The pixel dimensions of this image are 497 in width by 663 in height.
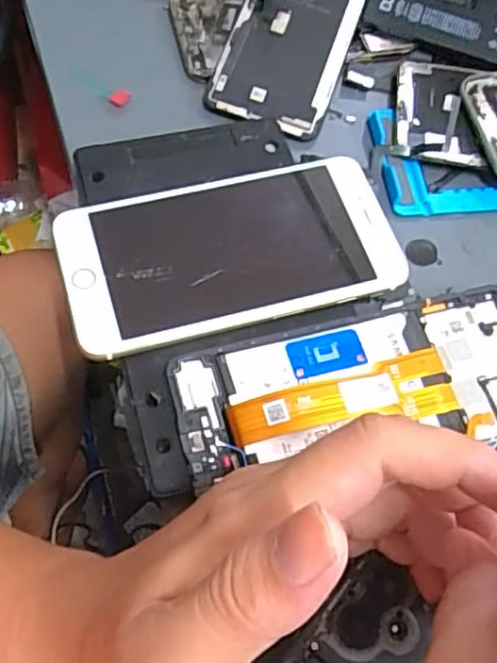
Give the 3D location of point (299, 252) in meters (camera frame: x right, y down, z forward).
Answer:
(0.023, -0.037, 0.305)

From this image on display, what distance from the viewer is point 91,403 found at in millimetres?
804

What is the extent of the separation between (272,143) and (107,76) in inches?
4.21

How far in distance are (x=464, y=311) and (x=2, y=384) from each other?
35.2 cm

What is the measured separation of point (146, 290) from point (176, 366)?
39mm

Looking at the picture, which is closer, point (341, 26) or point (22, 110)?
point (341, 26)

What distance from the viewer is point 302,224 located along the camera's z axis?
310 millimetres

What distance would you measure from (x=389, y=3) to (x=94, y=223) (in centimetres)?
23.2

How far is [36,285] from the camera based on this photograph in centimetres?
54.1

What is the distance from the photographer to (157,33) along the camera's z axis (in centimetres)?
38.0

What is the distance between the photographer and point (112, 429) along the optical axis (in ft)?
2.697

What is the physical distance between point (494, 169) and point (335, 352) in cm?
14.9

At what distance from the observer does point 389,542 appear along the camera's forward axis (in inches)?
9.54

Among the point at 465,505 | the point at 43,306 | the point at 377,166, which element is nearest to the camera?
the point at 465,505

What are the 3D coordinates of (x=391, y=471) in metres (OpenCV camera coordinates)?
(0.040, 0.039, 0.188)

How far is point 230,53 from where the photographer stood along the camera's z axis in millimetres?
370

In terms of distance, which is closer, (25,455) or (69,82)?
(69,82)

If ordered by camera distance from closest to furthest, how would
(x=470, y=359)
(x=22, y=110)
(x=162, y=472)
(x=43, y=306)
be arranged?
(x=162, y=472)
(x=470, y=359)
(x=43, y=306)
(x=22, y=110)

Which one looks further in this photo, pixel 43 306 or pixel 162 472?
pixel 43 306

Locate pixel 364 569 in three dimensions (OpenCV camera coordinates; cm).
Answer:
(4.3, 8.9, 25.1)

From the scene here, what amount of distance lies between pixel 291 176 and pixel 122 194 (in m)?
0.084

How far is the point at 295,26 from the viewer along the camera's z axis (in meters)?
0.383

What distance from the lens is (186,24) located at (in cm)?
38.5
